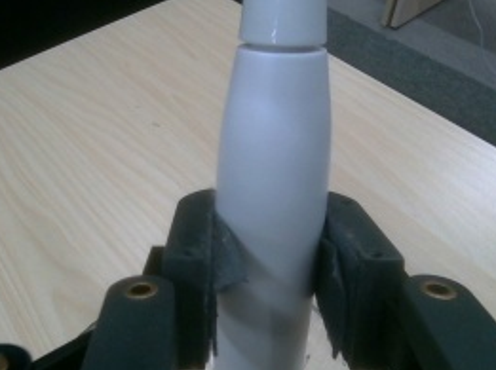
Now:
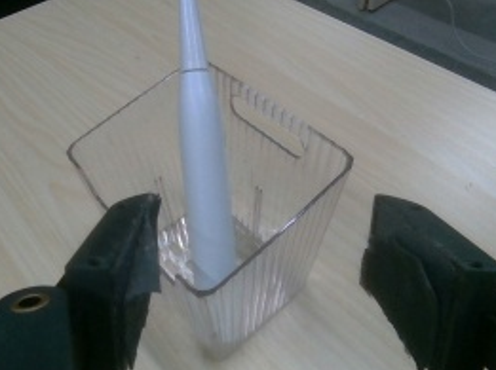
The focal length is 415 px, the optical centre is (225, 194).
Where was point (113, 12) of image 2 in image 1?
[129, 63]
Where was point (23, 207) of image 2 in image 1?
[22, 323]
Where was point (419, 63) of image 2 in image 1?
[474, 144]
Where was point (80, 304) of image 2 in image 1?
on the gripper
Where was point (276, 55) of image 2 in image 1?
hidden
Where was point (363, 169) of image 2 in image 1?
hidden
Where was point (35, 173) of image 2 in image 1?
[36, 276]
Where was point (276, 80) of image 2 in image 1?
hidden
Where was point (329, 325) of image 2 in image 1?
out of view
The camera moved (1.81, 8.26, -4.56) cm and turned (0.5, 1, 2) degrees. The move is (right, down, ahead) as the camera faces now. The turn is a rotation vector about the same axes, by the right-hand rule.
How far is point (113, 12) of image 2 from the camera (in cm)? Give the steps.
Match in image 1: (129, 63)
Lens distortion: small
Corrected for the turn = (129, 63) rotated by (-0.5, -1, -2) degrees = (117, 70)
Parallax in y = 70 - 12 = 58 px
Pixels from centre = 70 - 194 = -124 px
Depth = (focal length × move down - pixels from centre × move ahead) / parallax = (415 × 8.26 - (-124) × (-4.56)) / 58 = (3427.9 - 565.44) / 58 = 2862.46 / 58 = 49.4 cm
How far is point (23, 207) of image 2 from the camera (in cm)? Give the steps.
Match in image 1: (22, 323)
Lens distortion: small
Corrected for the turn = (22, 323) rotated by (-0.5, -1, -2) degrees = (17, 335)
Parallax in y = 335 - 207 = 128 px
Pixels from centre = 335 - 194 = 141 px
Depth = (focal length × move down - pixels from centre × move ahead) / parallax = (415 × 8.26 - 141 × (-4.56)) / 128 = (3427.9 - (-642.96)) / 128 = 4070.86 / 128 = 31.8 cm
